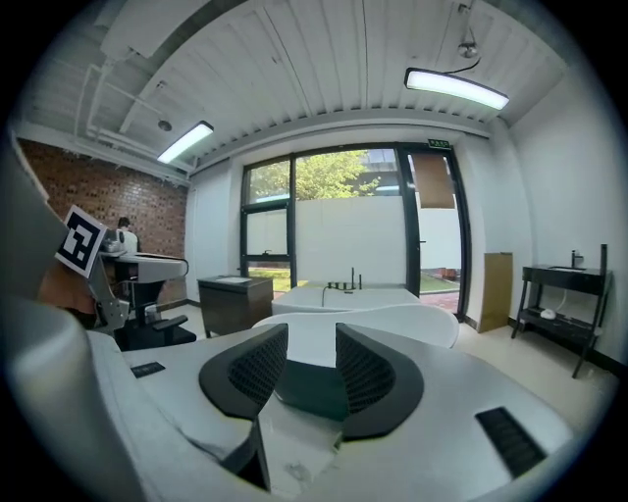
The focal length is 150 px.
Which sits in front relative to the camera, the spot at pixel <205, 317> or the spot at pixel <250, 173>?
The spot at pixel <205, 317> is nearer the lens.

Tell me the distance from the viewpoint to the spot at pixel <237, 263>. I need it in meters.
That's 2.81 meters.

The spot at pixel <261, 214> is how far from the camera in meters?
I'd say 2.77 meters.

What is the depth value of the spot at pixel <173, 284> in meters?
The depth is 2.73 meters.

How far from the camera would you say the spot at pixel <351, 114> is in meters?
1.80 meters, roughly.

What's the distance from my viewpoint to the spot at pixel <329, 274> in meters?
2.41 meters from the camera.

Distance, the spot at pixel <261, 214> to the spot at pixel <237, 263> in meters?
I get 1.08 meters.

